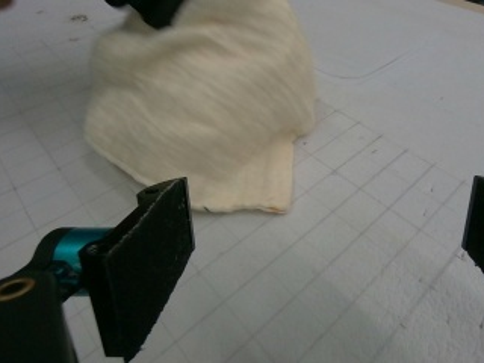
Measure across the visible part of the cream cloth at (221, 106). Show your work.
Physical size: about 12.8 cm
Opposite edges: (89, 106), (312, 106)
Apparent size = 312 - 89 = 223 px
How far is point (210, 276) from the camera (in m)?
0.149
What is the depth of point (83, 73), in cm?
27.3
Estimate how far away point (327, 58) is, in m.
0.292
